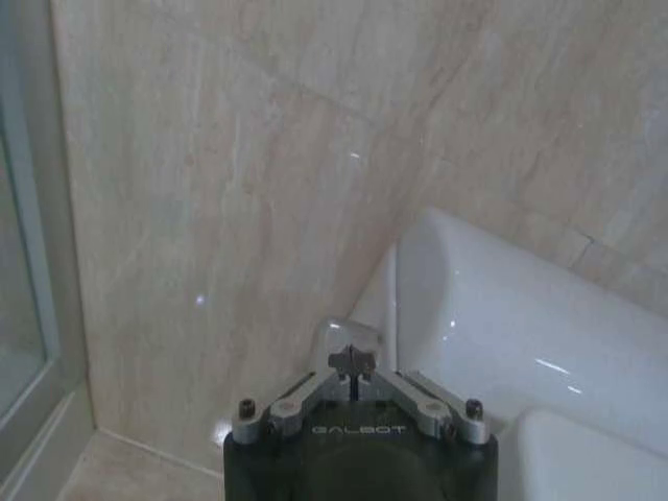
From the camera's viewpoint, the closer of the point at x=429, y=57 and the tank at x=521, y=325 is the tank at x=521, y=325.
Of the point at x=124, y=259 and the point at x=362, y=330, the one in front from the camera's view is the point at x=362, y=330.
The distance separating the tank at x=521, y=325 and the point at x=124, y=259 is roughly 469 millimeters.
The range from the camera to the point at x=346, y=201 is 381 millimeters.
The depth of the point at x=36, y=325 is 456 millimeters.
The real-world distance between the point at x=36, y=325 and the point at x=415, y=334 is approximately 510 millimeters.
